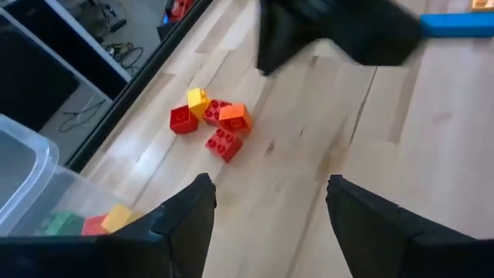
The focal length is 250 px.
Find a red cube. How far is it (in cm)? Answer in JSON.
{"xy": [224, 144], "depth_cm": 30.1}
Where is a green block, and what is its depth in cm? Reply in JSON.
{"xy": [62, 224], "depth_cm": 22.2}
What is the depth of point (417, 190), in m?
0.225
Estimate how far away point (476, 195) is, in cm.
20.9
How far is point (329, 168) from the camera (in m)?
0.263
